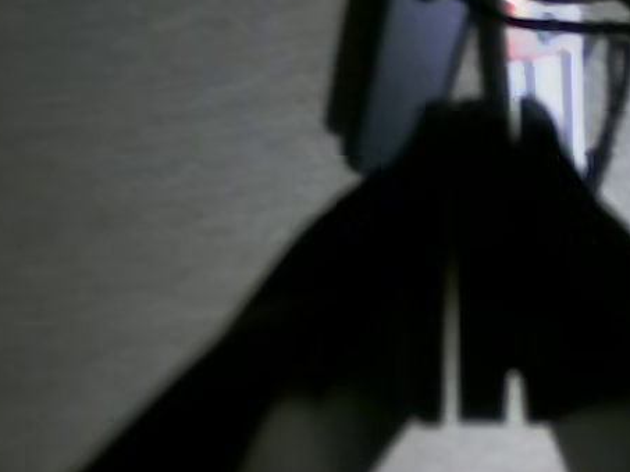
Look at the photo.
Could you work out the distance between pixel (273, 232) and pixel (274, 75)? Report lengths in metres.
0.16 metres
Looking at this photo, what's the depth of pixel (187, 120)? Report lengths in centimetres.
67 centimetres
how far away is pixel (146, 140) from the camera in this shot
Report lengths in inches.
27 inches
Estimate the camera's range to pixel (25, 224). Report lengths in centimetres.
74 centimetres
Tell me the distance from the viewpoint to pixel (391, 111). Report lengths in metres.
0.60 metres
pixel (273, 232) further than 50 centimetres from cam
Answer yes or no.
Yes
